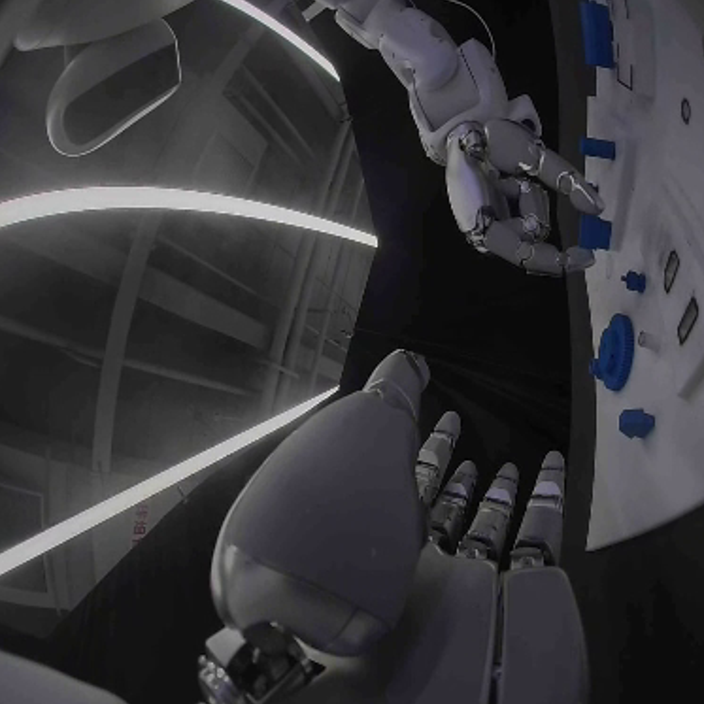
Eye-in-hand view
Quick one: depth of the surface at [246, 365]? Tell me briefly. Along the camera's viewing axis, the surface at [246, 365] is 242.2 cm out.
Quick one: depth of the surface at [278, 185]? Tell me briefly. Along the camera's viewing axis, the surface at [278, 185] is 252.7 cm out.
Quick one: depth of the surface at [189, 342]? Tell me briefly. Along the camera's viewing axis, the surface at [189, 342] is 200.5 cm out.
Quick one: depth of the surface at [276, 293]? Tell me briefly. Along the camera's viewing axis, the surface at [276, 293] is 258.9 cm out.
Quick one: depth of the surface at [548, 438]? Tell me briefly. Along the camera's viewing axis, the surface at [548, 438] is 70.0 cm out.
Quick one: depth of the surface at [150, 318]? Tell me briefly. Along the camera's viewing axis, the surface at [150, 318] is 173.8 cm out.
